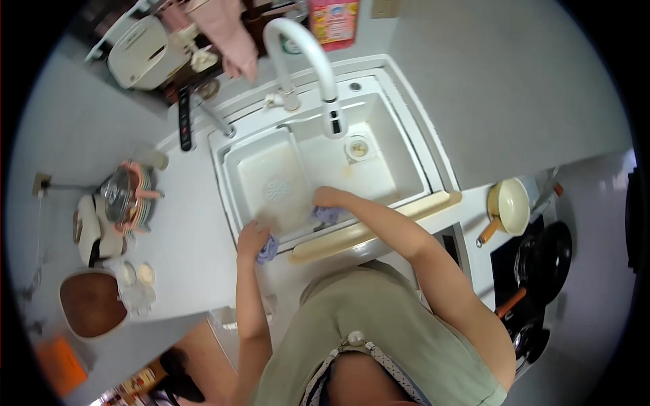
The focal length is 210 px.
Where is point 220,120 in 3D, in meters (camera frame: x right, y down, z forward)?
(-0.306, -0.286, 0.507)

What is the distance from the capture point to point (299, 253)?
536 mm

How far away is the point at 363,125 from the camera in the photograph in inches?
32.27

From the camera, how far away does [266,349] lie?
353 millimetres

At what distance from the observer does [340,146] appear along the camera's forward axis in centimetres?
77.4

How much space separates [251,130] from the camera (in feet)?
1.913

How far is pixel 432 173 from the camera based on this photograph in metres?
0.555

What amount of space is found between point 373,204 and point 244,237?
31.3cm

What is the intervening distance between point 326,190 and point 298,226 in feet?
0.727

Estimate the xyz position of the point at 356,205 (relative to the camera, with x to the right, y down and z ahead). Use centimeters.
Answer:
(6.7, -2.5, 43.4)

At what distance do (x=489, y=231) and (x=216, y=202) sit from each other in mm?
794

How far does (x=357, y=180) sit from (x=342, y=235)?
296mm

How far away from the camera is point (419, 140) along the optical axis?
1.832 feet

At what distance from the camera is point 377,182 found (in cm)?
75.7

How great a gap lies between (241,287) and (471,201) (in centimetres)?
67.6

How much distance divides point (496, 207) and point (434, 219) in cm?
22.4

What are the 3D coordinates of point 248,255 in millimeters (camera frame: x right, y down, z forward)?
(-168, 83, 433)

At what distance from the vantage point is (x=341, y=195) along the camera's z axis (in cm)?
46.7

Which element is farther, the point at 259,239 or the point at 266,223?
the point at 266,223
